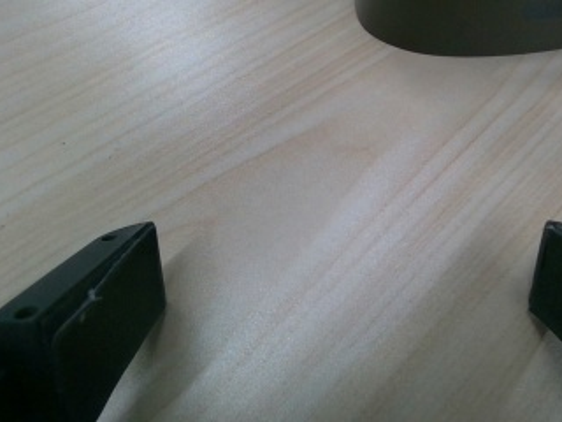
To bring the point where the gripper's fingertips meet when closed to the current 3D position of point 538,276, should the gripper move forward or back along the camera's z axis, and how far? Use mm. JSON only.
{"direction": "back", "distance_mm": 27}

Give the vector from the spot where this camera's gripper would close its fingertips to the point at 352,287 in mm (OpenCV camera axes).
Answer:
(4, 16, 4)

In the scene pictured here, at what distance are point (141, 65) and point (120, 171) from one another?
0.05 m

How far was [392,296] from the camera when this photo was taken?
0.11 m

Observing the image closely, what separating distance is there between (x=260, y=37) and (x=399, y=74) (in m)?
0.06

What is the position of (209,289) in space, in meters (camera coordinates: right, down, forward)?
(-0.022, 0.024, 0.120)

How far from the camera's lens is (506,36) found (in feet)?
0.48

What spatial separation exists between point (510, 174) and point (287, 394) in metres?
0.10

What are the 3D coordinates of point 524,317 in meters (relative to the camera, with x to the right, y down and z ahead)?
(0.072, 0.032, 0.108)

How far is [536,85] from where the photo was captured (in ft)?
0.48

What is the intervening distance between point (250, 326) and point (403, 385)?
4.6 cm

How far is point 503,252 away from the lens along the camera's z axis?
0.12m

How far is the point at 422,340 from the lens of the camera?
108mm

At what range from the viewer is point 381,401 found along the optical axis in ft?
0.33

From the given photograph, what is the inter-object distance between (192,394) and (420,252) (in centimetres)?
8.0

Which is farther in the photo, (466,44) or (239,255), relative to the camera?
(466,44)

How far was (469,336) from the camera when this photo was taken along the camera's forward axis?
107 mm

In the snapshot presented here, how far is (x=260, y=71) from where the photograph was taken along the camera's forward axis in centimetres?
16.0

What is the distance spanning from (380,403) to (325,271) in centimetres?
4.0

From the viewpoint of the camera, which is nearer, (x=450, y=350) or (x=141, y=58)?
(x=450, y=350)

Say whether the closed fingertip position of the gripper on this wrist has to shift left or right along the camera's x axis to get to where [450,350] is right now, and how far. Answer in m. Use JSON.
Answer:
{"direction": "right", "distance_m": 0.031}

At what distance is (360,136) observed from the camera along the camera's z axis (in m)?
0.14

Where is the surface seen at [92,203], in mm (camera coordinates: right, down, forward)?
(-66, -3, 138)

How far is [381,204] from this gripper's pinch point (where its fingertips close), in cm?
2.5

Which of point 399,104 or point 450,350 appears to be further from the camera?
point 399,104
